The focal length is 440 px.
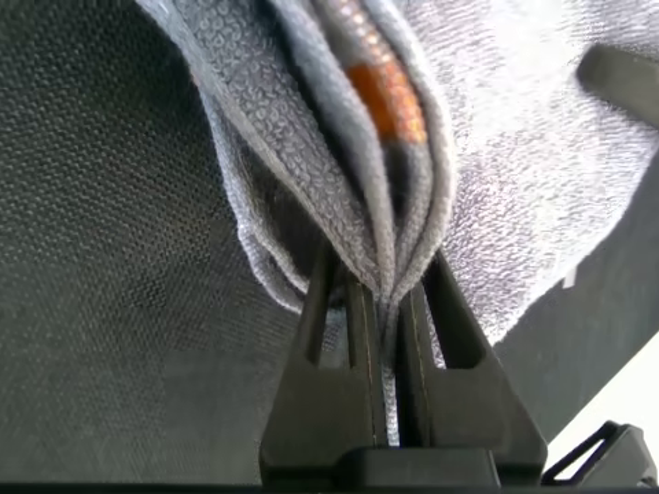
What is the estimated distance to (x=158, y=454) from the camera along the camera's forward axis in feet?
0.46

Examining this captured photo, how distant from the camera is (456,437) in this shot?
0.07 metres

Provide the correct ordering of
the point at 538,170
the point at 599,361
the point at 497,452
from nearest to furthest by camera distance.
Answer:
the point at 497,452 → the point at 538,170 → the point at 599,361

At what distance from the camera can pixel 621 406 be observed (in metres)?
0.46

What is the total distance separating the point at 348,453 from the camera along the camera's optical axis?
0.206 ft

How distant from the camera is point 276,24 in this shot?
89 mm

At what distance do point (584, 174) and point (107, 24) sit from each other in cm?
14.9

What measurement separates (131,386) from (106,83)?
82mm

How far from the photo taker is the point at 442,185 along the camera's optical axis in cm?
10.0

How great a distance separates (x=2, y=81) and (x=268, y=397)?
121mm

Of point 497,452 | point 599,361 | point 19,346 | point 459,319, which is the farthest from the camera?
point 599,361

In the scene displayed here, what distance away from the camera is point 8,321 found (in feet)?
0.34

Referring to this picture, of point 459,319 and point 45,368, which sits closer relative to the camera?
point 459,319

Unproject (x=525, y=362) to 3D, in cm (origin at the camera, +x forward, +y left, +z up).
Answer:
(28.0, -12.4, -7.4)

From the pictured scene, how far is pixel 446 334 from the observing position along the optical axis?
8.7 cm

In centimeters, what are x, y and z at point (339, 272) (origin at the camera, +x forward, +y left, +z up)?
(10.0, -0.2, -0.6)

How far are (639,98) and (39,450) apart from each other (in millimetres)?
209

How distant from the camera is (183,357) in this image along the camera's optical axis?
5.29 inches

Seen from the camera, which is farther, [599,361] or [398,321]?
[599,361]

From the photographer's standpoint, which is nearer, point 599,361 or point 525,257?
point 525,257

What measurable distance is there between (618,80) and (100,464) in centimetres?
20.3

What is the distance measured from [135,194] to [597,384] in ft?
1.38

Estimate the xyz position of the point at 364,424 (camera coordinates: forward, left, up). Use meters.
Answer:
(0.069, -0.005, -0.027)
